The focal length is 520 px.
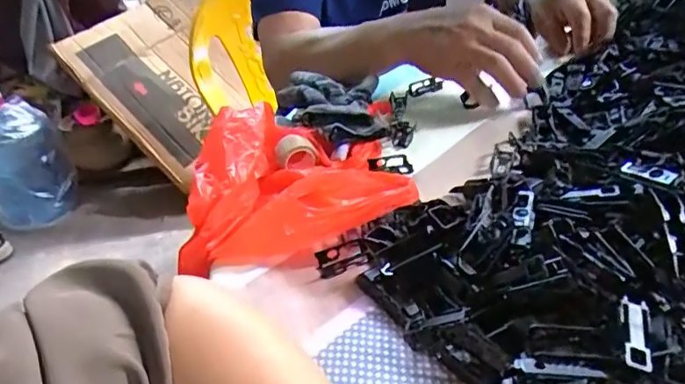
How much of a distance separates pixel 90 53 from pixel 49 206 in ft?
2.072

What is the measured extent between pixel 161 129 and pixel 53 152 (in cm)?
42.0

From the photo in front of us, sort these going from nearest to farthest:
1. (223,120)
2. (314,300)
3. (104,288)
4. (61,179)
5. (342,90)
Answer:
(104,288)
(314,300)
(223,120)
(342,90)
(61,179)

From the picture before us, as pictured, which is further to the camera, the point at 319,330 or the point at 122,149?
the point at 122,149

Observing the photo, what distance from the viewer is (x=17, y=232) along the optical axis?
2056 mm

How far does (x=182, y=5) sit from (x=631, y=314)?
2.537 meters

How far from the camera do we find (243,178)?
0.441 metres

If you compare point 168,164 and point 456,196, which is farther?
point 168,164

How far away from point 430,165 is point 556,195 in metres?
0.138

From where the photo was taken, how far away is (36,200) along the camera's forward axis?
2.000 meters

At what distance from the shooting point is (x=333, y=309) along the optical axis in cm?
34.8

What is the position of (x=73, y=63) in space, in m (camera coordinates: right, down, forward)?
(-1.053, -0.503, 2.030)

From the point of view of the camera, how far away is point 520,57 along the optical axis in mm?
521

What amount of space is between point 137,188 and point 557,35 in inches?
77.15

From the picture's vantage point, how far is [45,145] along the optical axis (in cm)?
202.2

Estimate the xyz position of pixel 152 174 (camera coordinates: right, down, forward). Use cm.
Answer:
(-83.3, -7.5, 227.4)

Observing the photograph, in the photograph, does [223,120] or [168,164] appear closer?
[223,120]

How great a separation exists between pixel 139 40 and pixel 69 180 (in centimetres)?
68.5

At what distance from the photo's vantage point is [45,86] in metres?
2.257

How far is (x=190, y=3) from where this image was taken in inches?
96.75

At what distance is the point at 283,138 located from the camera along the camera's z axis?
0.496 m

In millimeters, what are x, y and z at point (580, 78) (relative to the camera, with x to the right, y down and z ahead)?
(257, -123, 559)

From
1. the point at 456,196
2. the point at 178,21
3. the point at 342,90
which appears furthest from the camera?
the point at 178,21
